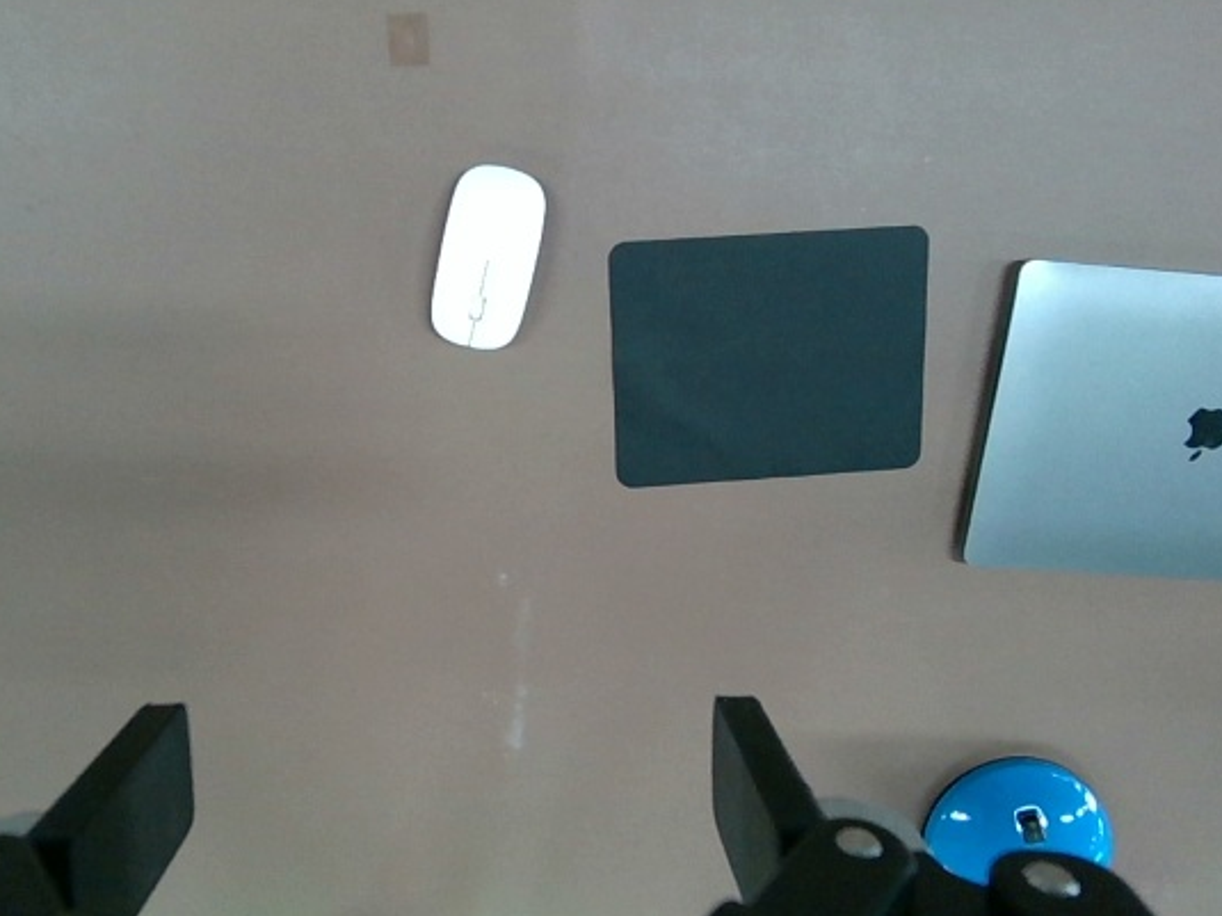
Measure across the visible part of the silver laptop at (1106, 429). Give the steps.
True size ≈ 21.5 cm
Edge pixels: (1098, 572), (1116, 269)
Size in pixels = √((1116 − 1098)² + (572 − 269)²) = 304 px
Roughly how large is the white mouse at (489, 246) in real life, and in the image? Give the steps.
True size ≈ 11.2 cm
Edge pixels: (470, 345), (505, 168)
Size in pixels = √((505 − 470)² + (345 − 168)²) = 180 px
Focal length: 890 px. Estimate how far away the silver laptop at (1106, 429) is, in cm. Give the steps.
Depth = focal length × true size ÷ size in pixels = 890 × 21.5 ÷ 304 = 62.9 cm
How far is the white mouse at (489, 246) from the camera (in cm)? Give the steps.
Depth = focal length × true size ÷ size in pixels = 890 × 11.2 ÷ 180 = 55.4 cm
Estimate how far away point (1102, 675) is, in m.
0.646
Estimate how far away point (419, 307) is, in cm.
56.9
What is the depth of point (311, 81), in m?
0.537
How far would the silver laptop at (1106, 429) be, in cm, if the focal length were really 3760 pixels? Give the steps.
Depth = focal length × true size ÷ size in pixels = 3760 × 21.5 ÷ 304 = 265.9 cm
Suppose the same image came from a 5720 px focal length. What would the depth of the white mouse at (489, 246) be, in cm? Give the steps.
Depth = focal length × true size ÷ size in pixels = 5720 × 11.2 ÷ 180 = 355.9 cm
